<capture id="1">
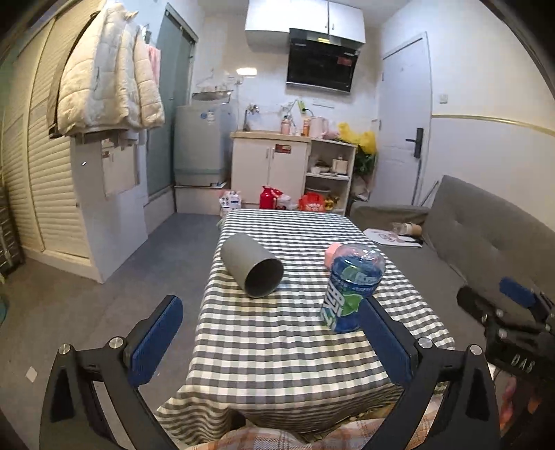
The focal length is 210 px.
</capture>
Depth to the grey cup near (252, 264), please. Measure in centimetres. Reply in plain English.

About 30 cm.

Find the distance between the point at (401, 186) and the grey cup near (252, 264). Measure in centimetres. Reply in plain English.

roughly 181 cm

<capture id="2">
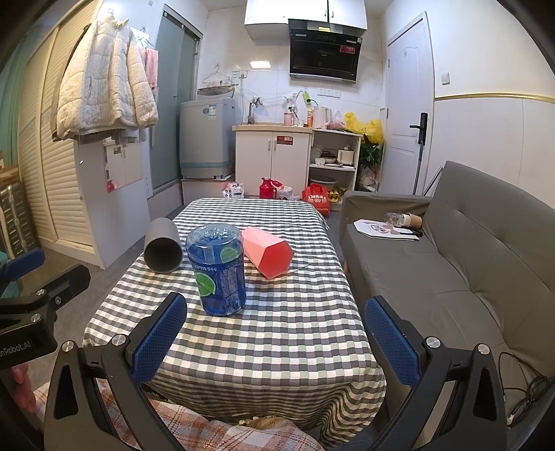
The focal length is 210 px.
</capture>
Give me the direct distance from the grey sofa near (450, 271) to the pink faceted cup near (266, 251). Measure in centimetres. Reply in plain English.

Approximately 87 cm.

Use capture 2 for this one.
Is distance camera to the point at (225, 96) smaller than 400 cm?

yes

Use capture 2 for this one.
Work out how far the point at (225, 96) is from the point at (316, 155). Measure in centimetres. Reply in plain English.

Somewhere around 120 cm.

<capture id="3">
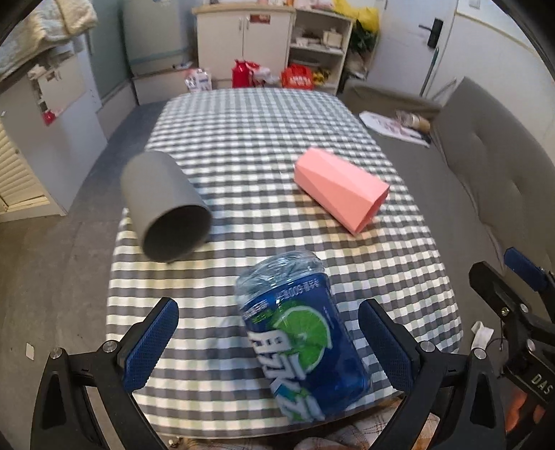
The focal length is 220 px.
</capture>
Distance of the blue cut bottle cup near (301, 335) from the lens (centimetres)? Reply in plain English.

Roughly 11 cm.

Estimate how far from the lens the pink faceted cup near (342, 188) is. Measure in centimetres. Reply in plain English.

The camera is 21 cm from the pink faceted cup near (342, 188).

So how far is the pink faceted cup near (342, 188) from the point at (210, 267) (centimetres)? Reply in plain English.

approx 15 cm

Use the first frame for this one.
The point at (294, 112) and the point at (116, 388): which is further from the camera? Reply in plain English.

The point at (294, 112) lies farther out.

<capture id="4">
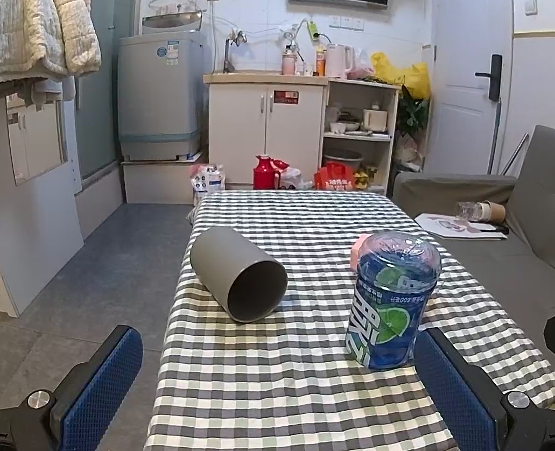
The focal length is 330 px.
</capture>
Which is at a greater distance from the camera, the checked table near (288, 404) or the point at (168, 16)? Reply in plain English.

The point at (168, 16) sits farther back.

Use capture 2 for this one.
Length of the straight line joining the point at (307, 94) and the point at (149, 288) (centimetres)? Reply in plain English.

The distance is about 238 cm.

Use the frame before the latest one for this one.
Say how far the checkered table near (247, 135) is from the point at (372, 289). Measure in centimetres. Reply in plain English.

Around 28 cm, point to point.

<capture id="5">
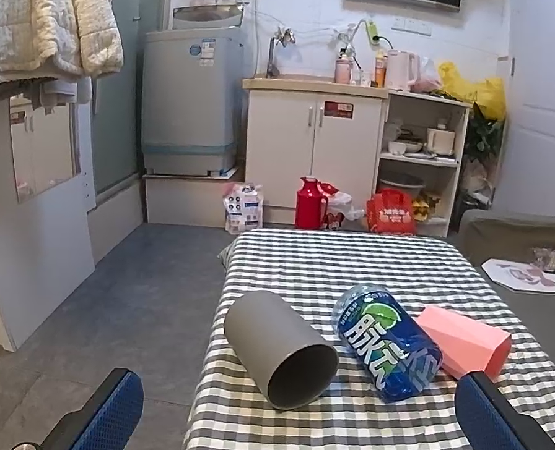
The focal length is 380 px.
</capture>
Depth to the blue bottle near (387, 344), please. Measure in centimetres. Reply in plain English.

Its depth is about 30 cm.

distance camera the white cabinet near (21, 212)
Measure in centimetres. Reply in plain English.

It's 106 cm away.

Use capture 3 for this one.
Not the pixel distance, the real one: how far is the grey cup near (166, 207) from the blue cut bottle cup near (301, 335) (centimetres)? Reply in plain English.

That's roughly 13 cm.

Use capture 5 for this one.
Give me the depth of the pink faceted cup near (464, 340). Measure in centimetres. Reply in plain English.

Around 32 cm.

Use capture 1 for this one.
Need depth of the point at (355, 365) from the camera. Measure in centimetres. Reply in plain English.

Maybe 22 cm.

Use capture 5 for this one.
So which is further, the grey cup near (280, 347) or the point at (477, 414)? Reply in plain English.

The grey cup near (280, 347) is farther.

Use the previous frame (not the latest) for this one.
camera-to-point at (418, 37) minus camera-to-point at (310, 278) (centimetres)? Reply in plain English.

165 cm, approximately.

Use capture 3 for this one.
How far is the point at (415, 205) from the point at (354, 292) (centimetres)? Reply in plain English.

Estimated: 18 cm.

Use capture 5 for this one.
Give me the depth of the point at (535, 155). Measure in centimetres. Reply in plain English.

It's about 165 cm away.

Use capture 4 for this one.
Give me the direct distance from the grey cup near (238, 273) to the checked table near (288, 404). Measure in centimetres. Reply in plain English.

Best guess: 13 cm.

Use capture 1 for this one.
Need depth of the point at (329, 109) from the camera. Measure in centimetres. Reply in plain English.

I'd estimate 202 cm.

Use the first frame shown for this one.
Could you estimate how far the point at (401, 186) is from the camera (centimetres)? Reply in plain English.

It's roughly 158 cm from the lens.

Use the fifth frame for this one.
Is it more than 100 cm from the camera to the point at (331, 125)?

yes

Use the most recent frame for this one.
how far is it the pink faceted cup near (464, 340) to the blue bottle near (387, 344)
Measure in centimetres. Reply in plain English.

roughly 9 cm

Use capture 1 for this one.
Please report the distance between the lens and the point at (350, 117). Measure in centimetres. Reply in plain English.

Somewhere near 205 cm.

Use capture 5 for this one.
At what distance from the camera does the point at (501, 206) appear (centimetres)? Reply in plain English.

The depth is 204 cm.

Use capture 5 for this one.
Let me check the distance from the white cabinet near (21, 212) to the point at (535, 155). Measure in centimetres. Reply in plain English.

They're about 228 cm apart.

